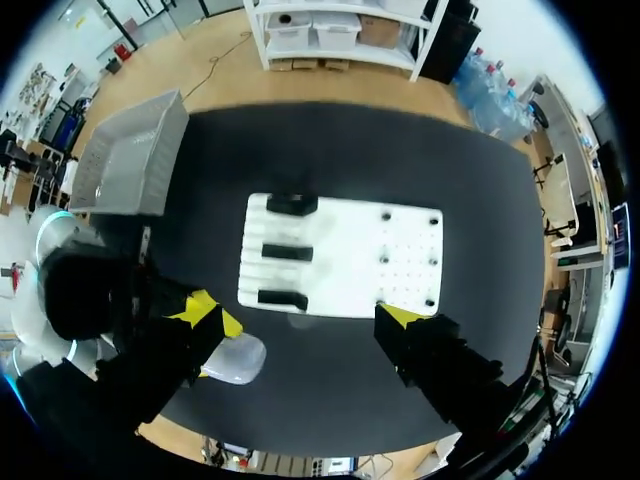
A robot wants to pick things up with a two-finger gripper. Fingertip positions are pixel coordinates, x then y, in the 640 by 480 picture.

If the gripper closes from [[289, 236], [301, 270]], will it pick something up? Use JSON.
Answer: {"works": true}

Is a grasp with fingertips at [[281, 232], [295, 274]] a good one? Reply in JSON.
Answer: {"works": true}

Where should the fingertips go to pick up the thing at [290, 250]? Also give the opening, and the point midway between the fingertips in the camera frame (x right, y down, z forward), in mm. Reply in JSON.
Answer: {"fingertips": [[287, 268], [290, 238]], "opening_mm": 41, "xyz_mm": [-24, 26, 278]}

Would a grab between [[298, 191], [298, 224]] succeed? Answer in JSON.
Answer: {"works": true}

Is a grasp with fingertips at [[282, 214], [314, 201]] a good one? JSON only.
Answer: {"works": false, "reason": "too_narrow"}

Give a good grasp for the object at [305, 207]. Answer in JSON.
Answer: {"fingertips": [[291, 225], [294, 190]]}

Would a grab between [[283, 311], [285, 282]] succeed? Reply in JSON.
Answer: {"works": true}

